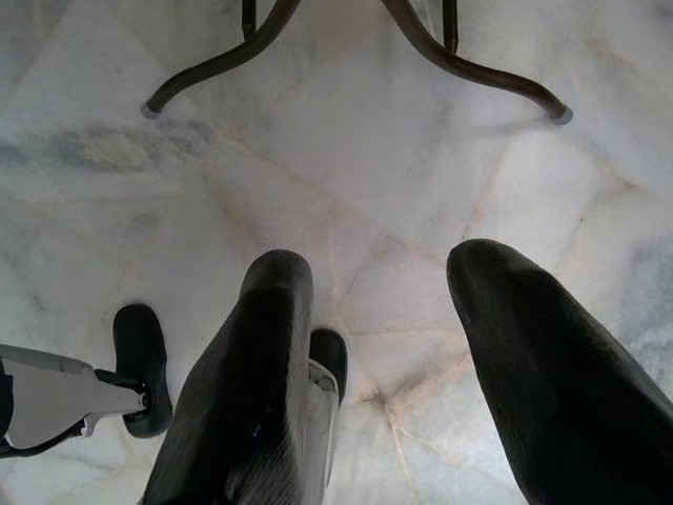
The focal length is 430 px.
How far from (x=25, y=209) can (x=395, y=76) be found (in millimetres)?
612

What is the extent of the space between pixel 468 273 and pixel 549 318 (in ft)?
0.088

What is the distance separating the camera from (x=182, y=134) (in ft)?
2.141

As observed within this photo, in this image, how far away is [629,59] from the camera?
63.0 cm

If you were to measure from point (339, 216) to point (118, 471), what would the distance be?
50.6 centimetres

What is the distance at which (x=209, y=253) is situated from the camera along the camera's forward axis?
0.643 m

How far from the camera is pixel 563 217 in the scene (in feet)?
2.053

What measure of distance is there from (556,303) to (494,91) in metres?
0.648

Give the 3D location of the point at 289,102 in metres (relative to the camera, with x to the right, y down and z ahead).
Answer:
(-0.072, -0.224, 0.647)

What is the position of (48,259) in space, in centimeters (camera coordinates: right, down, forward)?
(-44.7, 1.6, 65.4)

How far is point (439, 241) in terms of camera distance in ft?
2.066

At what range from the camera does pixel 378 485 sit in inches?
24.31

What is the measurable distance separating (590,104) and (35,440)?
78.9 centimetres

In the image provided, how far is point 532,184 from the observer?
0.628 meters

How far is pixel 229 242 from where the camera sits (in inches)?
25.30

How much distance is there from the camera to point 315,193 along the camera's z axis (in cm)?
64.1

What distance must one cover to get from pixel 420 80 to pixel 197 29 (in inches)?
13.99

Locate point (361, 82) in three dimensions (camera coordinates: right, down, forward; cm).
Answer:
(3.7, -25.3, 64.4)
